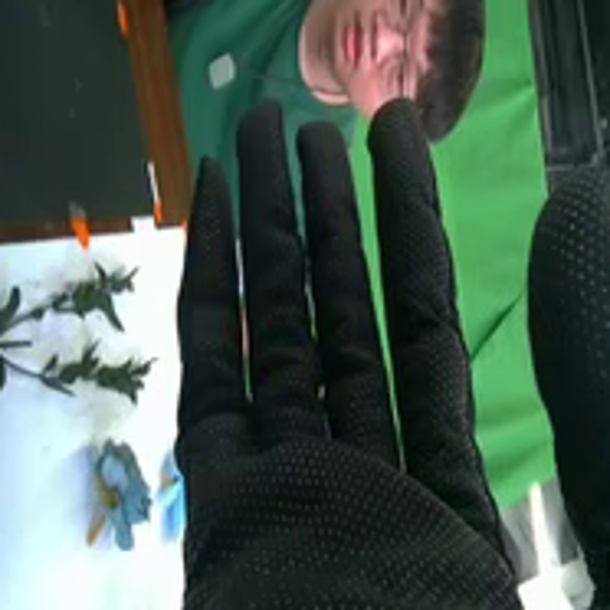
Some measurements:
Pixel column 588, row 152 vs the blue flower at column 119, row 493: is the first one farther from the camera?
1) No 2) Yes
2) Yes
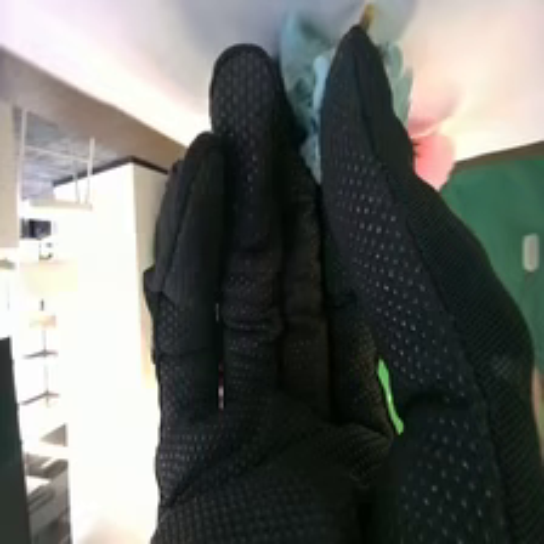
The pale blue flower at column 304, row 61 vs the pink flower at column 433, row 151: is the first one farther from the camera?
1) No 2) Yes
1) No
